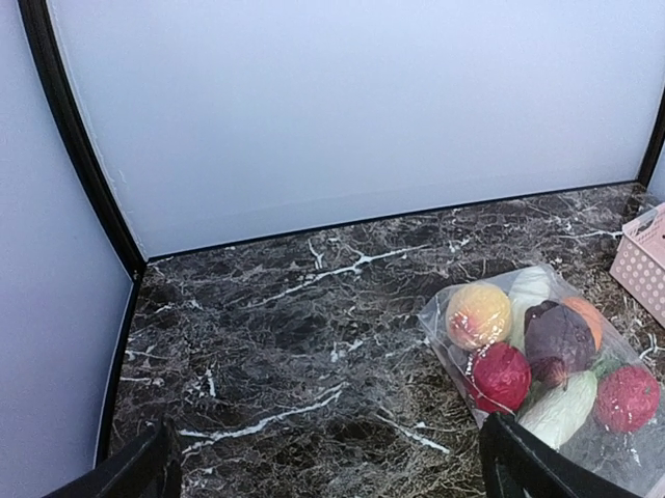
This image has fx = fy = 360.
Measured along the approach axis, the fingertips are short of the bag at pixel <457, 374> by 0.197 metres.
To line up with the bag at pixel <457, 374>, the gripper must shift right.
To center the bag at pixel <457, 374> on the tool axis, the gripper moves 0.137 metres right and 0.170 metres down.
